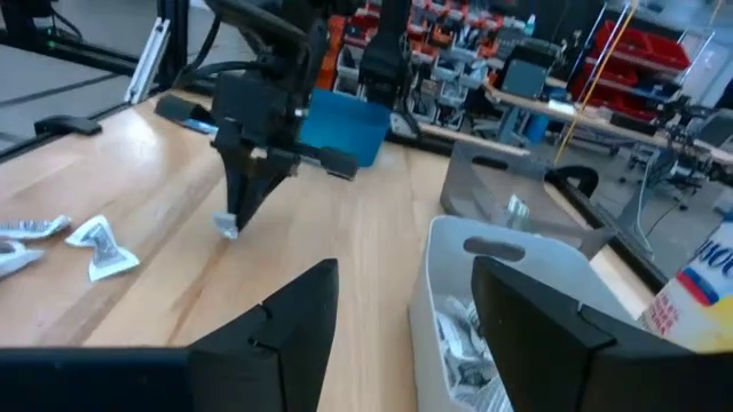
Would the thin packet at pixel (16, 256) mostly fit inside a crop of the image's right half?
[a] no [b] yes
a
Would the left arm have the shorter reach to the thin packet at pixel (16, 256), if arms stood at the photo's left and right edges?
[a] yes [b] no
a
